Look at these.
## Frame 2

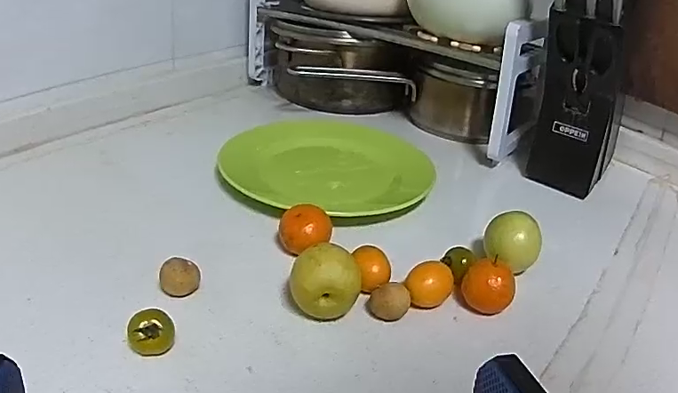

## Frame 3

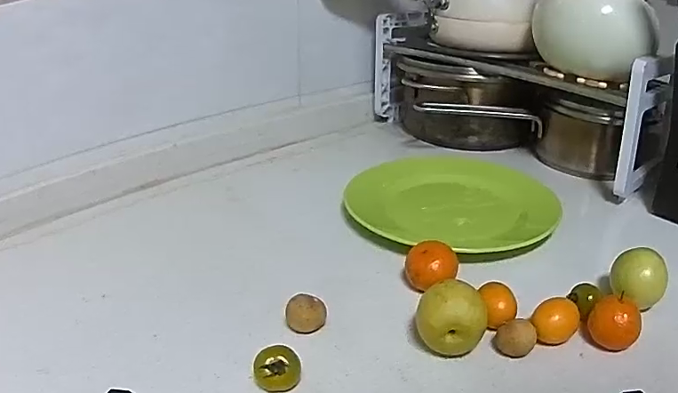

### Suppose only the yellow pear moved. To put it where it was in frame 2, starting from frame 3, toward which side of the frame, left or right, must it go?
left

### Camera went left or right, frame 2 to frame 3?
left

